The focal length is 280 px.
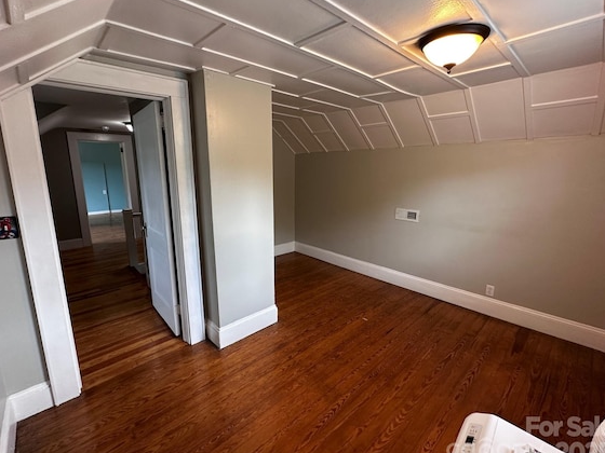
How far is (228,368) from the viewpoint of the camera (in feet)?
7.15

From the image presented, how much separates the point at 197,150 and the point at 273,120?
6.55ft

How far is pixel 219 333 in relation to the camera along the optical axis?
2365 mm

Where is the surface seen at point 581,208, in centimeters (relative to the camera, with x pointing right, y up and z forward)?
(233, 15, 245)

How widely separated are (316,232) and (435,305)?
2.08 m

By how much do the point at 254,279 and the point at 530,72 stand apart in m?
2.62

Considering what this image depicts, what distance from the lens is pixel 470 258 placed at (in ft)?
10.1

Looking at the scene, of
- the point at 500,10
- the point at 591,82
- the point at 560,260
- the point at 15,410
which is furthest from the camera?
the point at 560,260

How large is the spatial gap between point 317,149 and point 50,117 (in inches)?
144

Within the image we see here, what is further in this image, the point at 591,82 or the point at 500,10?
the point at 591,82

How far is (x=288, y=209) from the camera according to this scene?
16.0 feet

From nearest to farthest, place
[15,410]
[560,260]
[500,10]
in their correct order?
[500,10]
[15,410]
[560,260]

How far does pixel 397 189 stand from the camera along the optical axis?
3545mm

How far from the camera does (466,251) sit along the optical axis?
311 centimetres

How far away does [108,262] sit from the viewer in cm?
442

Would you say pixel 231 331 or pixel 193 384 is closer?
pixel 193 384

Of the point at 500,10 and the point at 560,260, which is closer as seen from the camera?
the point at 500,10

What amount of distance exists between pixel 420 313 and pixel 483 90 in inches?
85.7

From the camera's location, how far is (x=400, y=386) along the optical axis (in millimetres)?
2060

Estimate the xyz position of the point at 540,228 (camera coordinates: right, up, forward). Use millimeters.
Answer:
(2164, -11, 2654)

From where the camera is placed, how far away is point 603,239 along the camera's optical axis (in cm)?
239

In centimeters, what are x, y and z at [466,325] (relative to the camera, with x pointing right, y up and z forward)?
(159, -97, 284)

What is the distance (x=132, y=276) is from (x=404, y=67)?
4112 millimetres
